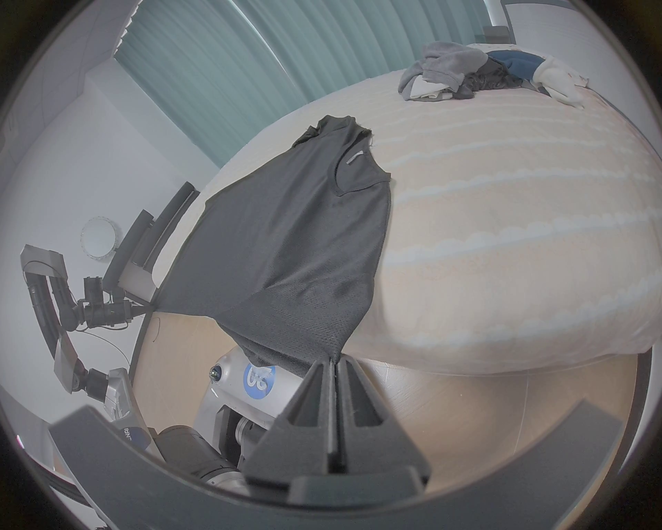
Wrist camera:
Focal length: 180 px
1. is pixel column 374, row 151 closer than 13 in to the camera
yes
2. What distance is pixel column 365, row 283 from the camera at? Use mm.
It's 148 mm away.
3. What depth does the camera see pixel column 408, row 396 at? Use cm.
37.9 cm.
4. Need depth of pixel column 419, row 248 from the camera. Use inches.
Estimated at 5.6 in.
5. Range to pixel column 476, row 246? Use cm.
Maybe 11.8 cm.
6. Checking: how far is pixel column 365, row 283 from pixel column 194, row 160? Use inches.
Close to 112.6 in.
